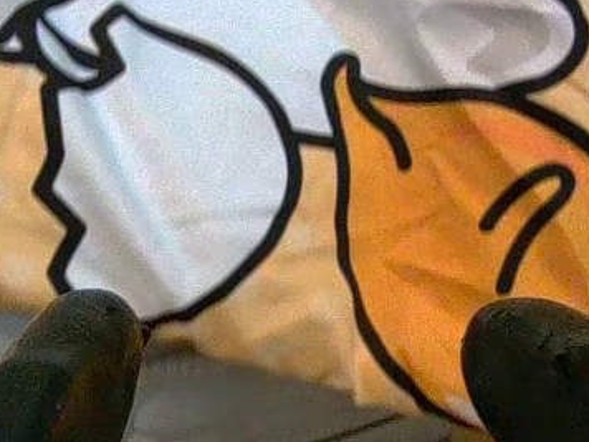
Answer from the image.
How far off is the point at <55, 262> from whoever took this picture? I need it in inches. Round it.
about 9 inches
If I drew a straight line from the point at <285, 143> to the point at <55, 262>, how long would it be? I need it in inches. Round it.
about 4 inches
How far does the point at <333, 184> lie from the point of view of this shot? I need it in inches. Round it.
about 10 inches
